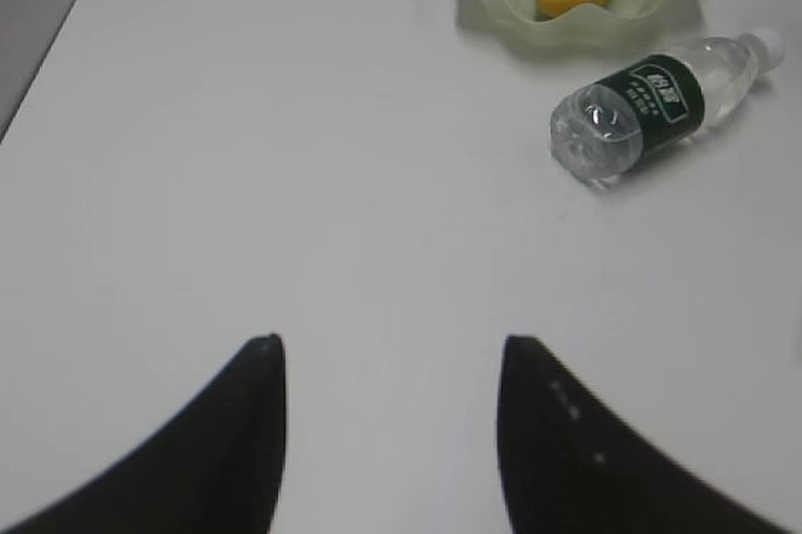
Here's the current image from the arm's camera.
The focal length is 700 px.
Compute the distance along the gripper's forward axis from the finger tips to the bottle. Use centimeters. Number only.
31.4

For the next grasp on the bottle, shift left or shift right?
right

